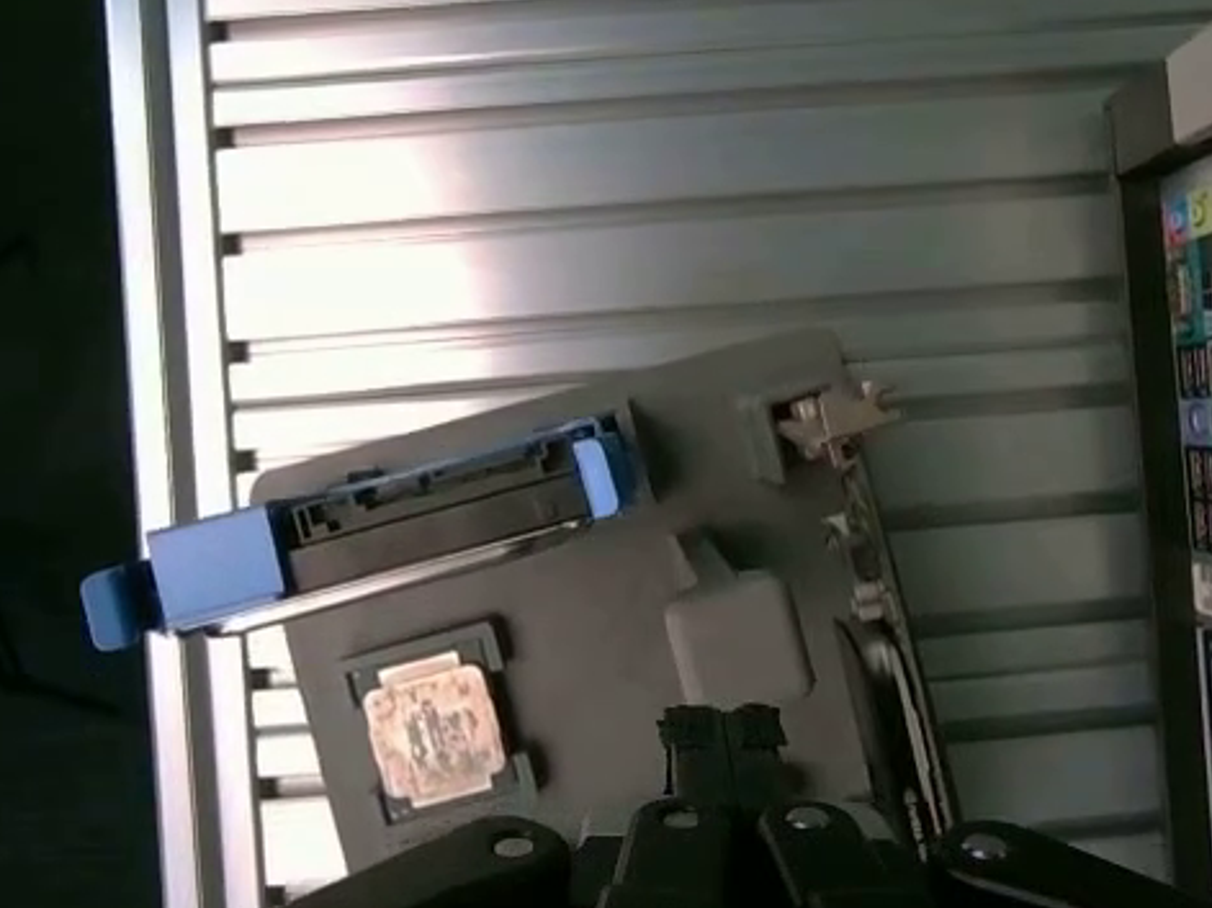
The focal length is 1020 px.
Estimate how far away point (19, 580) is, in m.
1.184
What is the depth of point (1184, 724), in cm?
35.4
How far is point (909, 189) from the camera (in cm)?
37.7
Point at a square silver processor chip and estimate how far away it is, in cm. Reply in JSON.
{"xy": [431, 713], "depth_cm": 34.6}
